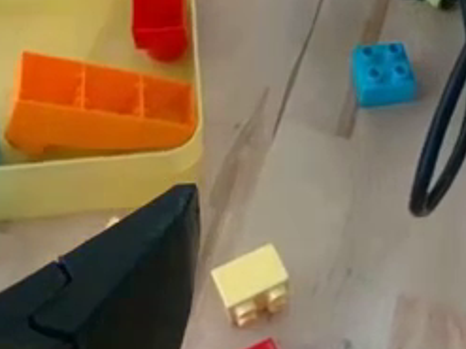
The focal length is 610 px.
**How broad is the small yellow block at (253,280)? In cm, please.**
I'd estimate 3.3 cm.

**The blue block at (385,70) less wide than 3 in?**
yes

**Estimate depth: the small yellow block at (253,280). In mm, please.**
Estimated at 283 mm.

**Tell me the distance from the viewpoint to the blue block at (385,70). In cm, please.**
Depth: 36.7 cm.

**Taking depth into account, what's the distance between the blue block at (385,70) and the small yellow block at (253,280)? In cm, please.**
They're about 15.1 cm apart.

